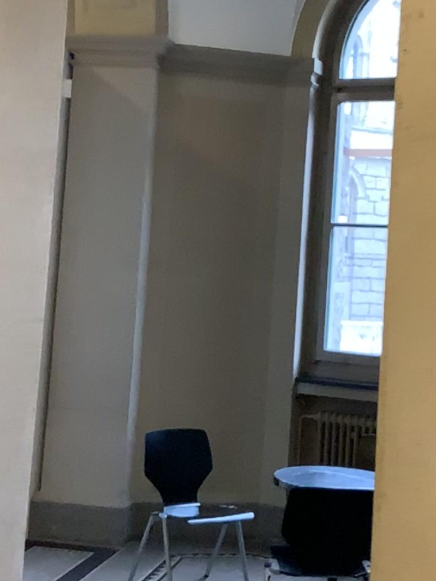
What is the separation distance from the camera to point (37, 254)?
13.8ft

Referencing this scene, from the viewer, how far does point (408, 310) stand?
2630 millimetres

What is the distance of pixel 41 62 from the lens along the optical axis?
4174 millimetres

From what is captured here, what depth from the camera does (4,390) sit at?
416 cm

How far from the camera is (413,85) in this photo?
2646mm

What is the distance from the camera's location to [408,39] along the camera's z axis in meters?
2.66

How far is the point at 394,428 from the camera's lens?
264 centimetres

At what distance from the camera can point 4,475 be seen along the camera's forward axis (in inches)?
165

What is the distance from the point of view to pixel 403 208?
8.67 ft
